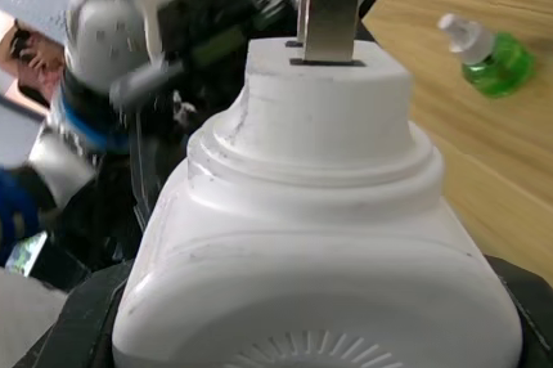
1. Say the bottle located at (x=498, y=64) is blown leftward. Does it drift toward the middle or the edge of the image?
The middle.
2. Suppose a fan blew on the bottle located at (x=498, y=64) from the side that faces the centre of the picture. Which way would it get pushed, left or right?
Right.
